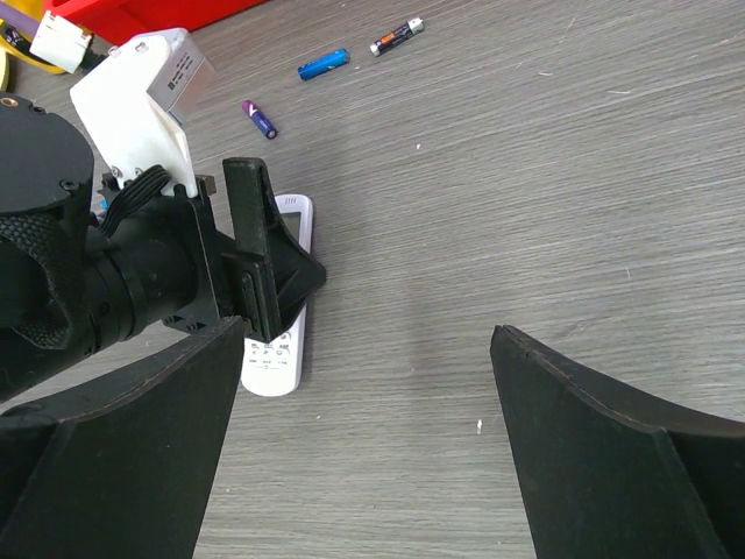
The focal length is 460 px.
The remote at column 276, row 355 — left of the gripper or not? yes
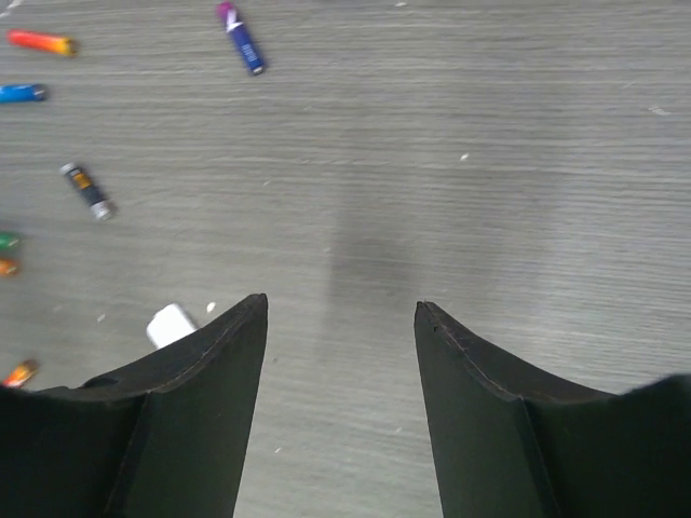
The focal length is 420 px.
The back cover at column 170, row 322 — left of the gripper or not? yes
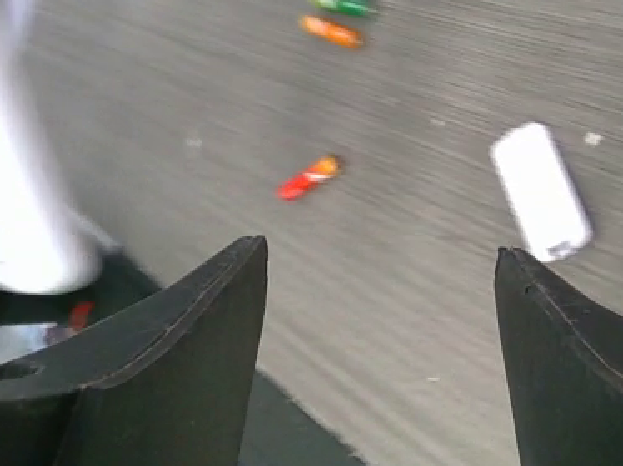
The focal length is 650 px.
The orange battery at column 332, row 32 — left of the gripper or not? yes
